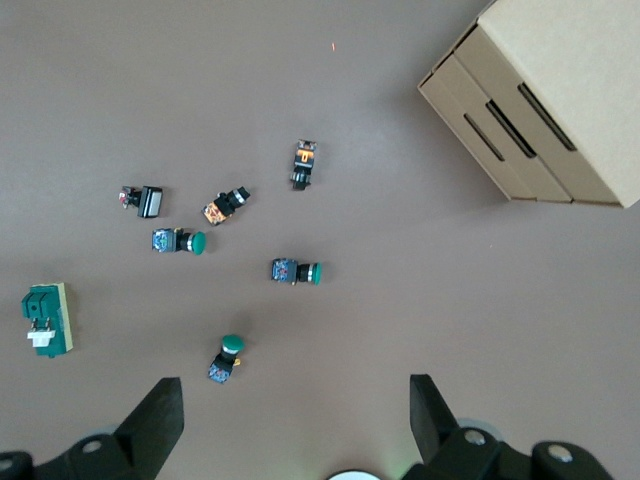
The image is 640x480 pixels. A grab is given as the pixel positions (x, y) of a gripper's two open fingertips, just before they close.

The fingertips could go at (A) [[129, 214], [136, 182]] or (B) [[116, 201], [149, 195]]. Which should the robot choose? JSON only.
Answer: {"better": "A", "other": "finger_hits_object"}

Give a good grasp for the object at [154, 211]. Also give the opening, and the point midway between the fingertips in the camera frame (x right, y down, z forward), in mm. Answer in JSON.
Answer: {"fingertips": [[141, 220], [143, 183]], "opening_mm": 61, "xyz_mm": [-296, -65, 633]}

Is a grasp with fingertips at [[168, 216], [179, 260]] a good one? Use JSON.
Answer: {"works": true}

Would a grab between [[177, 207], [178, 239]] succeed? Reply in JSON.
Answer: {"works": false, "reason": "finger_hits_object"}

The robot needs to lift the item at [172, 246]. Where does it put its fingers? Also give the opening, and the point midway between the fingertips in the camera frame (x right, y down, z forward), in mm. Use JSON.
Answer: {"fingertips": [[181, 255], [182, 223]], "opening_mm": 54, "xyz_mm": [-233, -3, 641]}

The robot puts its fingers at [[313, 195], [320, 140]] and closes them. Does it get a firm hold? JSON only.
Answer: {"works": false, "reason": "slips"}

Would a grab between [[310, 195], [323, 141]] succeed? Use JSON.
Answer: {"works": false, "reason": "slips"}

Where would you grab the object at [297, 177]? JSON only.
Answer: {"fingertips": [[289, 163], [319, 168]]}

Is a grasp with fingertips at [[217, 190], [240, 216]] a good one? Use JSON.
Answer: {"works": true}

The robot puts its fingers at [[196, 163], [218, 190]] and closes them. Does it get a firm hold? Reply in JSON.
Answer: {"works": false, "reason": "misses"}

